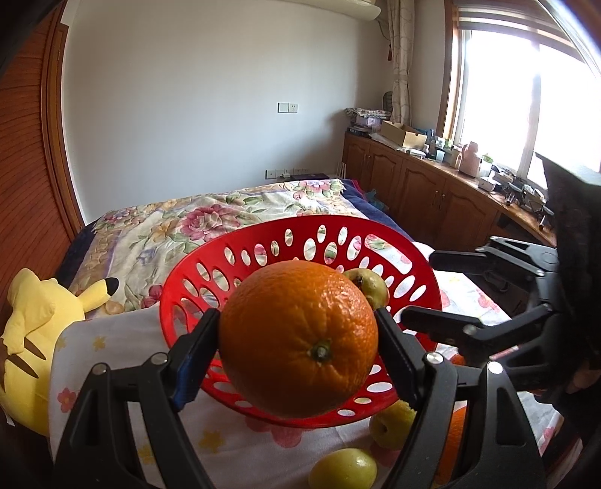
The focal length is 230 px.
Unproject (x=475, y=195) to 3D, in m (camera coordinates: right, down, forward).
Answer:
(0.968, -0.301, 0.959)

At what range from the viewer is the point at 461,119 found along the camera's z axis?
127.7 centimetres

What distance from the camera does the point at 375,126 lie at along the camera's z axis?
1.665 metres

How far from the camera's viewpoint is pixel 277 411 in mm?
74

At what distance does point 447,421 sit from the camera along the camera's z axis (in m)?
0.039

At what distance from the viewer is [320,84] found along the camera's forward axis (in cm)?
158.9

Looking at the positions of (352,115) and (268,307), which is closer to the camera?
(268,307)

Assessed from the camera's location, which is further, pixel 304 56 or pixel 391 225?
pixel 304 56

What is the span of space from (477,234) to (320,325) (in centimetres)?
136.6

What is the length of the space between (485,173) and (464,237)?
493mm

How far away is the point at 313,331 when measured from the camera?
0.237 feet

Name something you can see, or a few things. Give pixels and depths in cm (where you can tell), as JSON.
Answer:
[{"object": "big orange", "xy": [298, 340], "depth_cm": 7.1}, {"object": "yellow plush toy", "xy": [33, 338]}]

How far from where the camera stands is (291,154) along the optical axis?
1.916m

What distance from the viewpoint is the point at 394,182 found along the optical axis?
1.560 meters

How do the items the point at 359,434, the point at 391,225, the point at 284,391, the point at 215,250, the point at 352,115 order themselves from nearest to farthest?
the point at 284,391
the point at 359,434
the point at 215,250
the point at 391,225
the point at 352,115

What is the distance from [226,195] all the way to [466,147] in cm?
152.2

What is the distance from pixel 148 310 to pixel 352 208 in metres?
1.030

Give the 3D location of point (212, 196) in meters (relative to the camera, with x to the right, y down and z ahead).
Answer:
(-0.438, -0.274, 1.101)
